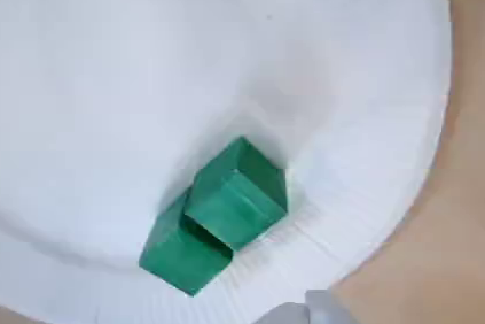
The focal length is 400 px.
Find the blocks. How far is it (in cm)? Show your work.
Position in the image: (182, 253)
Edges: (159, 276), (272, 163)
Apparent size = √((272 − 159)² + (276 − 163)²) = 160 px
Physical size ≈ 5.7 cm
Distance = focal length × physical size ÷ apparent size = 400 × 5.7 ÷ 160 = 14.2 cm
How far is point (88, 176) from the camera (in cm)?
15.4
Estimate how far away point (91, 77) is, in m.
0.135
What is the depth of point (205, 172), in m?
0.141
